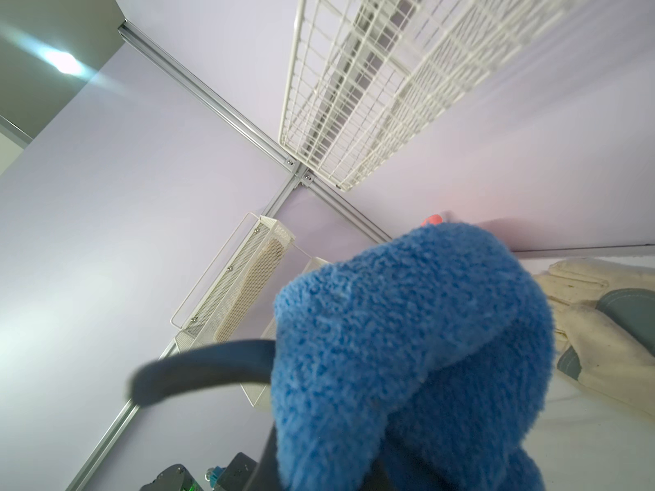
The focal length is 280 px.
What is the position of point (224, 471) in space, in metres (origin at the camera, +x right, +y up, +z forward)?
(-0.081, -0.165, 0.215)

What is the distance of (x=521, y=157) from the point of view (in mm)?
345

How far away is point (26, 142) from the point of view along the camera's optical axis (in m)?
0.749

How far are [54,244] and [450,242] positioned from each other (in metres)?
0.866

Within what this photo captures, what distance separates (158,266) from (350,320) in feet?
2.437

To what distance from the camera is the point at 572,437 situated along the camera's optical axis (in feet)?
0.932

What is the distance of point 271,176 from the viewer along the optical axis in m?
0.751

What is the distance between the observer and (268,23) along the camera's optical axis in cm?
39.6

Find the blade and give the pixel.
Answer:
(201, 369)

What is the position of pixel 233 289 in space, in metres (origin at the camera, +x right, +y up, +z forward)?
(-0.195, -0.085, 0.565)

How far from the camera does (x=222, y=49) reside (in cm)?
52.3

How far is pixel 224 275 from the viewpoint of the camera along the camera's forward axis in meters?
0.688

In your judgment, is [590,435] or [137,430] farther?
[137,430]

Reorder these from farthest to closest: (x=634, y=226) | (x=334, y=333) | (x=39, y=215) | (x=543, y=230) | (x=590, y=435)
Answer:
1. (x=39, y=215)
2. (x=543, y=230)
3. (x=634, y=226)
4. (x=590, y=435)
5. (x=334, y=333)

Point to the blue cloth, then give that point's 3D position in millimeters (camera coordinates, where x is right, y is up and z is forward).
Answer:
[408,340], at (18, -19, 61)

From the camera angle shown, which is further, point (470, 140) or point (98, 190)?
point (98, 190)

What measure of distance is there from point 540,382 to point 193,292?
0.727 m

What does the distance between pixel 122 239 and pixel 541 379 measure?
31.74 inches

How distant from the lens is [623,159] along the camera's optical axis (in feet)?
0.922
